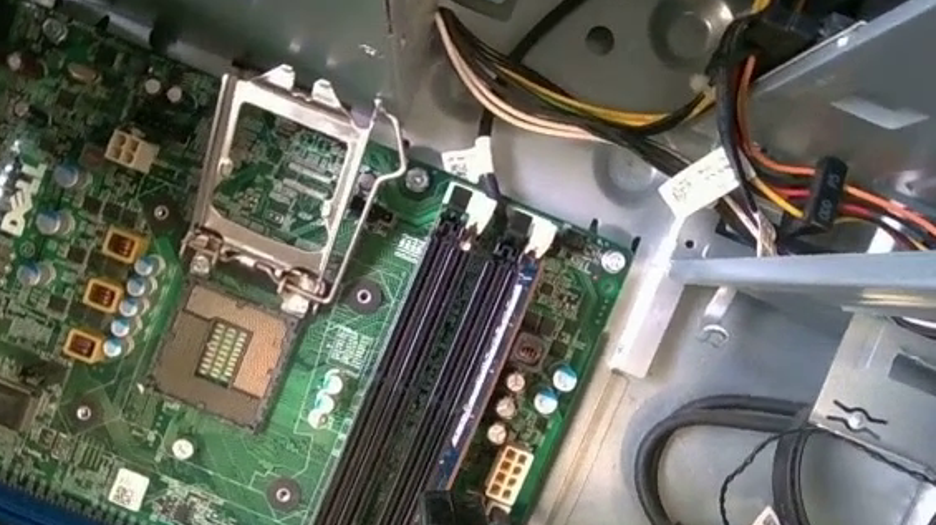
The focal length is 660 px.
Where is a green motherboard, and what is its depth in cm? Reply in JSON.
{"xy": [53, 370], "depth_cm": 22.5}
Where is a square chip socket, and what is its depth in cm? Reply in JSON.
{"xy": [224, 353], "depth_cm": 22.5}
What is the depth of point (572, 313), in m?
0.22
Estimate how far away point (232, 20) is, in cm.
17.7
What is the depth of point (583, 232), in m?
0.22
